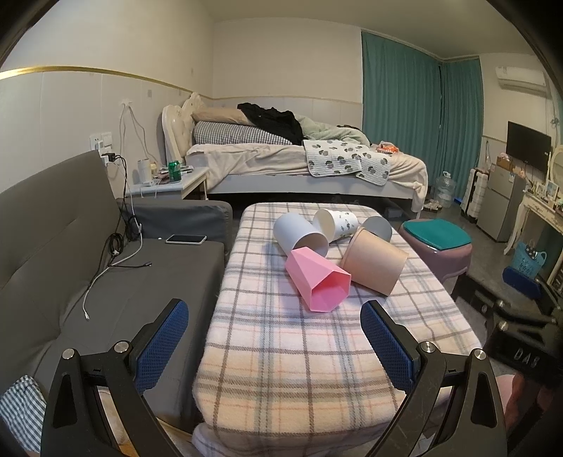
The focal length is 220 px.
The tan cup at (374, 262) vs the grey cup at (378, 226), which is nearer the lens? The tan cup.
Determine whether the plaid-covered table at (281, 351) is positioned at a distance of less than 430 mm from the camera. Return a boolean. True
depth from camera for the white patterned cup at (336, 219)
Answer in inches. Approximately 16.4 in.
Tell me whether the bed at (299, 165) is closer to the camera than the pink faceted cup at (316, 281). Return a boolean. False
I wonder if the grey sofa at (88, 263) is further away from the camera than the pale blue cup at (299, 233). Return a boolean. True
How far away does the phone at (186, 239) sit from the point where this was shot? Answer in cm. Approximately 84.6 cm.
